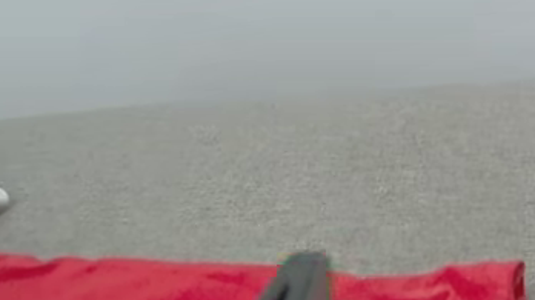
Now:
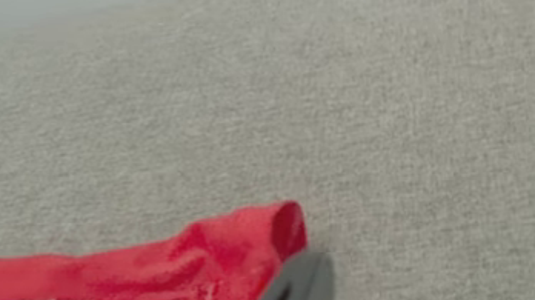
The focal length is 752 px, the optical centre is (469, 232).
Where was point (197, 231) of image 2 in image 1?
[450, 271]
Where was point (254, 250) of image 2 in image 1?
[498, 289]
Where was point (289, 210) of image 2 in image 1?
[520, 266]
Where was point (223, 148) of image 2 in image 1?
[449, 217]
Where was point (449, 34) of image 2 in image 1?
out of view
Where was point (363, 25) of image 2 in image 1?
out of view
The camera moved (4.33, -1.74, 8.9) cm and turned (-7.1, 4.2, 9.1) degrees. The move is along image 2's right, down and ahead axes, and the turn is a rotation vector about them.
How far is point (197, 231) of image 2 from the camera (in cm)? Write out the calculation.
Same point in image 1: (450, 271)
Lens distortion: small
With the camera's turn undone = (450, 271) rotated by (7.1, -4.2, -9.1) degrees = (394, 185)
Parallax in x = 394 - 197 = 197 px
Pixels from centre = 394 - 469 = -75 px
Depth = (focal length · move right - pixels from centre · move ahead) / parallax = (752 · 4.33 - (-75) · 8.9) / 197 = (3256.16 - (-667.5)) / 197 = 3923.66 / 197 = 19.9 cm
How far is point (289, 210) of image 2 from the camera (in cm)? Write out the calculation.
Same point in image 1: (520, 266)
Lens distortion: small
With the camera's turn undone = (520, 266) rotated by (7.1, -4.2, -9.1) degrees = (462, 169)
Parallax in x = 462 - 289 = 173 px
Pixels from centre = 462 - 469 = -7 px
Depth = (focal length · move right - pixels from centre · move ahead) / parallax = (752 · 4.33 - (-7) · 8.9) / 173 = (3256.16 - (-62.3)) / 173 = 3318.46 / 173 = 19.2 cm
